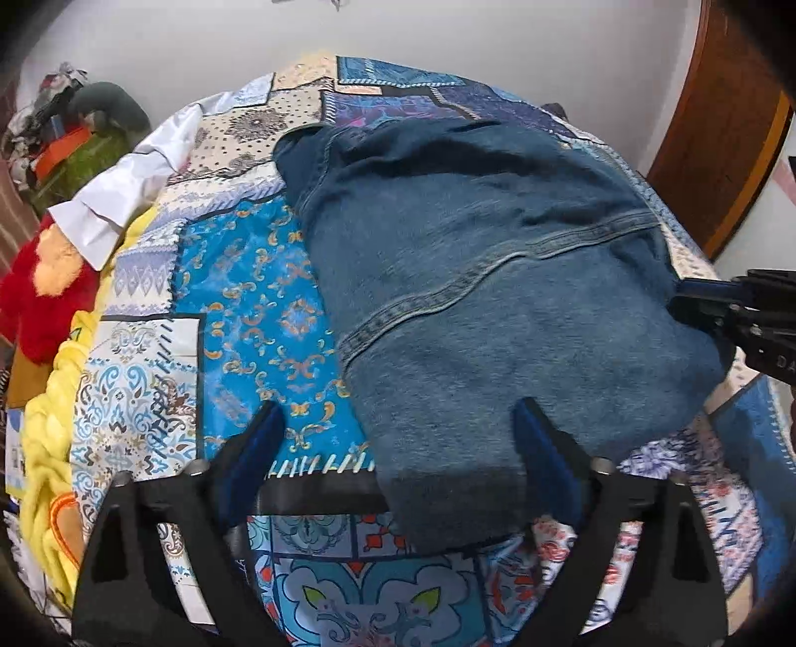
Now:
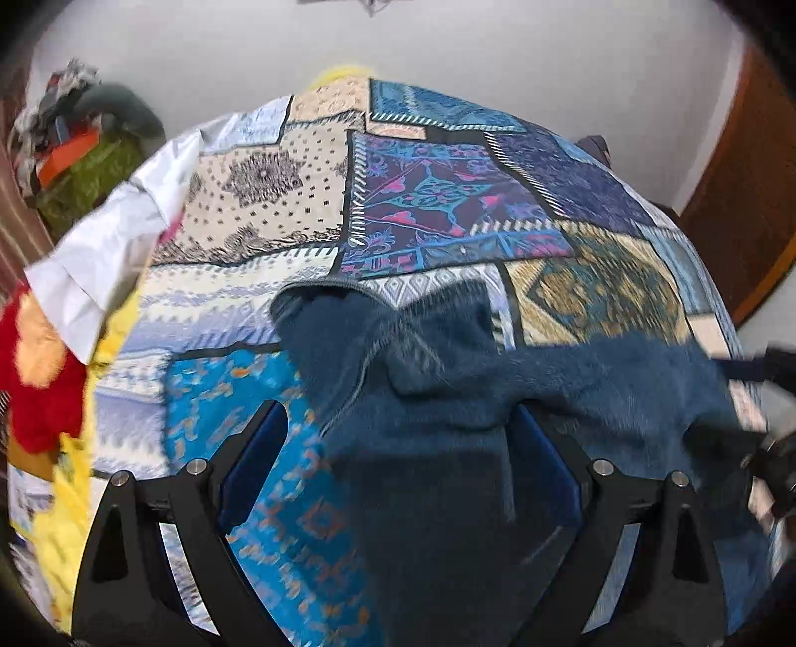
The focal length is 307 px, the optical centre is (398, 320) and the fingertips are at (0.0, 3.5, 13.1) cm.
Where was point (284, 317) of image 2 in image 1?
[281, 153]
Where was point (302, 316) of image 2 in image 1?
[294, 151]
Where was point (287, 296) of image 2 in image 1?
[284, 141]
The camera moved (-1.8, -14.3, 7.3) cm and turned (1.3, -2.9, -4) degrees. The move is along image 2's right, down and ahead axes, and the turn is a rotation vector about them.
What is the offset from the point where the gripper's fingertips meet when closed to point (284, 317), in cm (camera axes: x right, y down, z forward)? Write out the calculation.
Same point in image 1: (281, 153)
Lens distortion: too large to triangulate
Depth by eye ~ 16.6 cm
Right of the camera ~ -6.5 cm
Down from the camera ~ -0.1 cm
From the fingertips = (right, down, depth) - fingertips = (-6.5, -0.1, 16.6) - (0.0, 3.5, 13.1) = (-6.5, -3.6, 3.5) cm
Between the fingers? no
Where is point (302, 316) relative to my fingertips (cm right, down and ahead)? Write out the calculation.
Same point in image 1: (294, 151)
Lens distortion: too large to triangulate
Depth by eye ~ 16.1 cm
Right of the camera ~ -5.3 cm
Down from the camera ~ -0.2 cm
From the fingertips = (right, down, depth) - fingertips = (-5.3, -0.2, 16.1) - (0.0, 3.5, 13.1) = (-5.3, -3.7, 3.0) cm
Between the fingers? no
